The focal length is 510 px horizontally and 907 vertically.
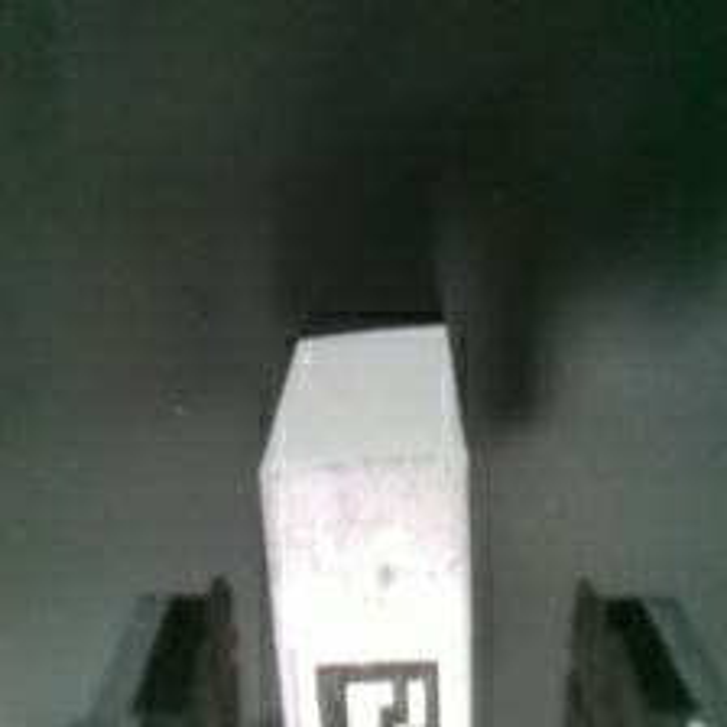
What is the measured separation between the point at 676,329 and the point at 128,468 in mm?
117

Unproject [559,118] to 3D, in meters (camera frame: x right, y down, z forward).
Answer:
(0.036, -0.025, 0.096)

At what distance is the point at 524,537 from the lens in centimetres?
11.4

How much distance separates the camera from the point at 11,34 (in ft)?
0.319

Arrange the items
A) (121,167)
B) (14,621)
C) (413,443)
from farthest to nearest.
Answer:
(14,621)
(121,167)
(413,443)

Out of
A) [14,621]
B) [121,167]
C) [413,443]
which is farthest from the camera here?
[14,621]

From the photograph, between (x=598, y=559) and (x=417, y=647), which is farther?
(x=598, y=559)

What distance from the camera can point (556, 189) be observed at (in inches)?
3.88

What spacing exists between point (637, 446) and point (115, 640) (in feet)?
0.404

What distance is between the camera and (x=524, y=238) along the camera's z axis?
0.330ft

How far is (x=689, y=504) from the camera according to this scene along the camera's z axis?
0.111 meters

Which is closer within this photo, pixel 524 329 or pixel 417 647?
pixel 417 647

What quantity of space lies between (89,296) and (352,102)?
60 millimetres

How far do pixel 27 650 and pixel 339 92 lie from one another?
0.110 metres

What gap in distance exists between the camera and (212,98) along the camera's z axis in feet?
0.321

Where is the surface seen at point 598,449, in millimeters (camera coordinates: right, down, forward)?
(49, 11, 109)

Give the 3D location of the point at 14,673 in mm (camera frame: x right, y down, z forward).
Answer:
(-89, 45, 129)

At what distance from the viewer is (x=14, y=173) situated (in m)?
0.103

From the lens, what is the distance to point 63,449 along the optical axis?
11.5cm

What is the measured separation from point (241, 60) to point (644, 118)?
0.075 meters

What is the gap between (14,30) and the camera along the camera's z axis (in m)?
0.097
